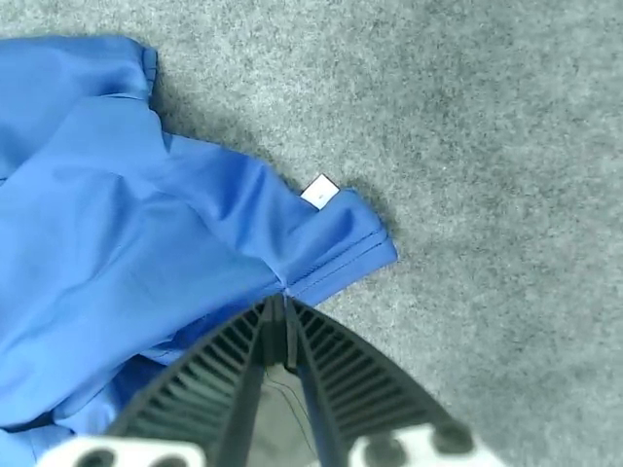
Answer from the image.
the white tag @ (320,192) camera depth:
0.229 m
the blue shirt @ (127,214) depth from viewpoint:
0.211 m
the spot at pixel (128,320) depth value:
0.192 m
depth to the spot at pixel (293,15):
0.220 m
nearer item, the spot at pixel (201,122) vs the spot at pixel (181,152):
the spot at pixel (181,152)
depth reading for the spot at pixel (584,223):
0.229 m
